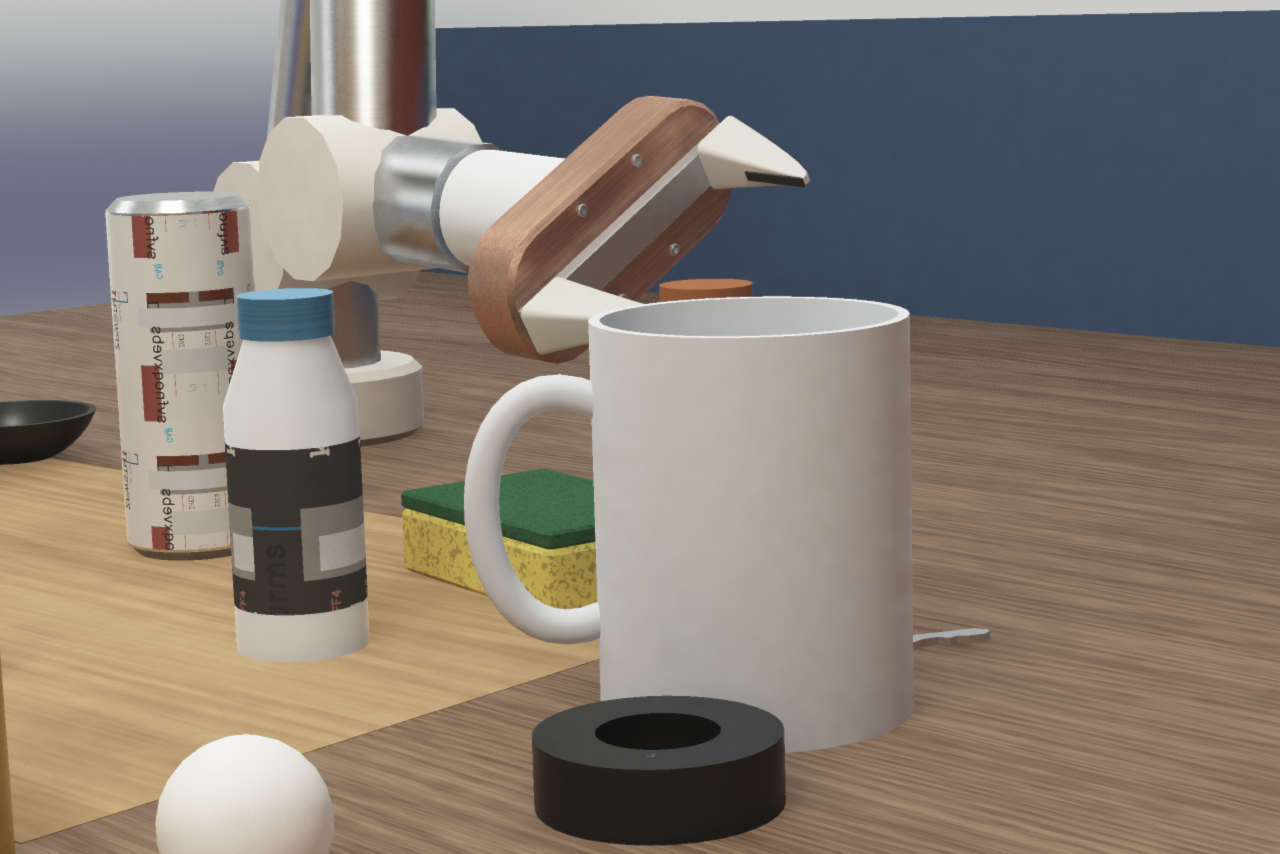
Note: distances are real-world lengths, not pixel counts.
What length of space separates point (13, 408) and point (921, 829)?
69.2 centimetres

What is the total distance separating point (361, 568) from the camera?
2.554 feet

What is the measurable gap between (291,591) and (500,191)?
27.1 centimetres

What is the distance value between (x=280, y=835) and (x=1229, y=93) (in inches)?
38.25

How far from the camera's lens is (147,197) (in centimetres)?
91.4

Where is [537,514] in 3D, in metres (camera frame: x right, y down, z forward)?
(-0.035, 0.030, 0.835)

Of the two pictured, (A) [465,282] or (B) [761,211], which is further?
(A) [465,282]

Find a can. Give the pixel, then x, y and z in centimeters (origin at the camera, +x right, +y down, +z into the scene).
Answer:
[176, 362], at (-17.0, -2.4, 89.8)

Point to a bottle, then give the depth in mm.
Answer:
(294,483), 758 mm

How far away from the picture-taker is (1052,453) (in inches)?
42.48

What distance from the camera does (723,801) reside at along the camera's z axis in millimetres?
593

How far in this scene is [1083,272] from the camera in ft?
4.797

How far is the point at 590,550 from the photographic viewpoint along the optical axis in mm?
816

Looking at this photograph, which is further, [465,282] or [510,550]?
[465,282]

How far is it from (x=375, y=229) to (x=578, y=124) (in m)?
0.732

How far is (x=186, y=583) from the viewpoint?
0.878 m

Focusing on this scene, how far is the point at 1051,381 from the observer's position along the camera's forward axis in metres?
1.279

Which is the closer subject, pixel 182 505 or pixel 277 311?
pixel 277 311

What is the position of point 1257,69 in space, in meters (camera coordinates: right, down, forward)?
(0.342, -0.198, 1.359)
